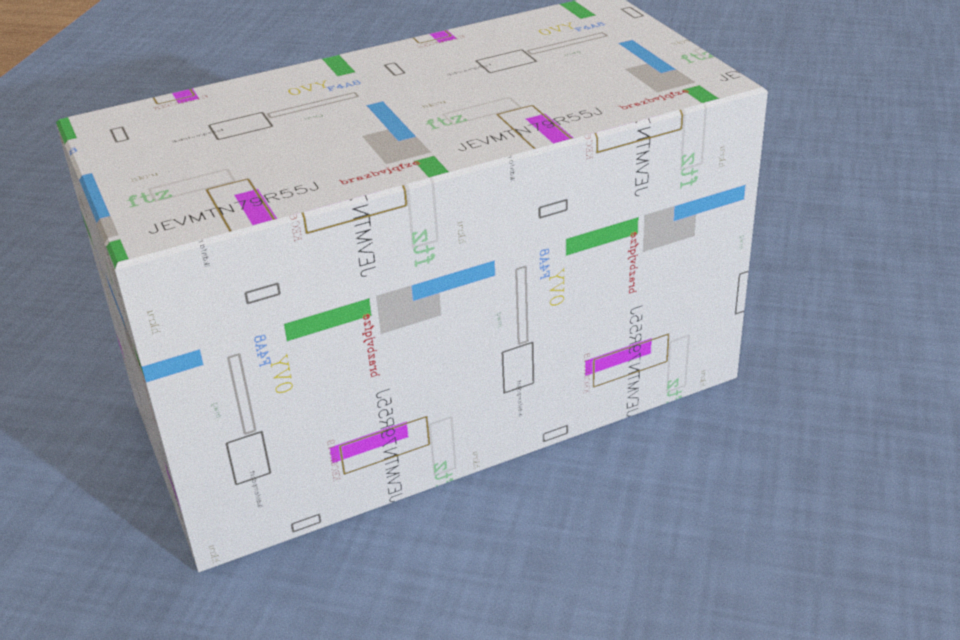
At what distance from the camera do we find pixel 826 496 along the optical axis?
10.15 inches

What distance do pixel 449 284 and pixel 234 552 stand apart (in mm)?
73

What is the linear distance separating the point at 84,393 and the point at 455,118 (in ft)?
0.41

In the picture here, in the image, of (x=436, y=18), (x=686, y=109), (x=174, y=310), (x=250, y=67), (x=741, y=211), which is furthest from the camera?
(x=436, y=18)

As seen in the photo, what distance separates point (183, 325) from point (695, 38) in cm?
29.4

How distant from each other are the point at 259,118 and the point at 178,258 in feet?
0.16

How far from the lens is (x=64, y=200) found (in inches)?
14.78

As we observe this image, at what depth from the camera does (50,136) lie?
41.1 centimetres

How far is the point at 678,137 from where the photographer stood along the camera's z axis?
9.48 inches

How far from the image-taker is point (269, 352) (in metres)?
0.23

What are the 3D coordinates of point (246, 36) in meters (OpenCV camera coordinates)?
(-0.093, -0.113, 0.473)

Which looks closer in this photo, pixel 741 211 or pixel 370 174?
pixel 370 174

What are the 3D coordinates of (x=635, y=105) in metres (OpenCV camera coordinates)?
(0.031, -0.043, 0.241)

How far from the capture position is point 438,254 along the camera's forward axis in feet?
0.76

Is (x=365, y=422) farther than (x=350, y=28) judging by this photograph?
No

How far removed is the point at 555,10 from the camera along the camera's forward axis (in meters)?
0.28

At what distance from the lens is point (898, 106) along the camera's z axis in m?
0.40
